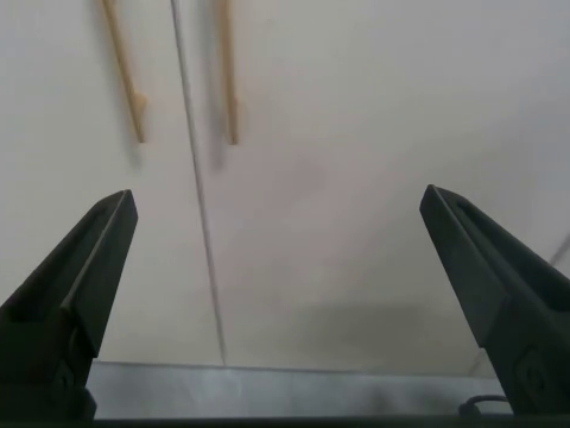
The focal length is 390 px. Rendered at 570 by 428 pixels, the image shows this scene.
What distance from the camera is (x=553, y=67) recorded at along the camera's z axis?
1.022ft

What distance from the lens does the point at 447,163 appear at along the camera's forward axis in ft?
1.201

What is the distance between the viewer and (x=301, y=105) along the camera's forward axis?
1.048 feet

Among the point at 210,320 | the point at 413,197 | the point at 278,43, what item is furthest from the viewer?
the point at 210,320

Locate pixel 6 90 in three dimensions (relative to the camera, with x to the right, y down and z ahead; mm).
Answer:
(-228, -101, 295)

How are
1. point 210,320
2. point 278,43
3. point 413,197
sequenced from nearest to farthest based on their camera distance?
point 278,43
point 413,197
point 210,320

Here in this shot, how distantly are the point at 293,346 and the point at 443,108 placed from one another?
41.4 centimetres

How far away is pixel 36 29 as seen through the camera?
0.266 metres

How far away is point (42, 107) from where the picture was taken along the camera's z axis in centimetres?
30.7

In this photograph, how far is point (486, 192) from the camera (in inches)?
15.42

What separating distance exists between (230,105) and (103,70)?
102 mm

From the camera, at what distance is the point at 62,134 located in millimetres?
326

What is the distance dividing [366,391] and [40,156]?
0.687m

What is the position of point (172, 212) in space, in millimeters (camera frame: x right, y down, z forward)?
(-117, -2, 393)

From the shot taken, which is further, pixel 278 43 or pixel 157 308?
pixel 157 308

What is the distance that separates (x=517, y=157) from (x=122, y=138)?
0.355 m

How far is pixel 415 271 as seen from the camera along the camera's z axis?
1.556 feet

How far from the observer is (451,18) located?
0.282m

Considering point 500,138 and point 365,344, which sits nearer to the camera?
point 500,138

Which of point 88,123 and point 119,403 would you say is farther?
point 119,403

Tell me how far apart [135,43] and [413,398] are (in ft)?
2.499

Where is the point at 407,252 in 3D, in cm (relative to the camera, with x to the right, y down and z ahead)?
(13.7, 4.3, 45.0)

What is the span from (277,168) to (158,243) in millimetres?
167
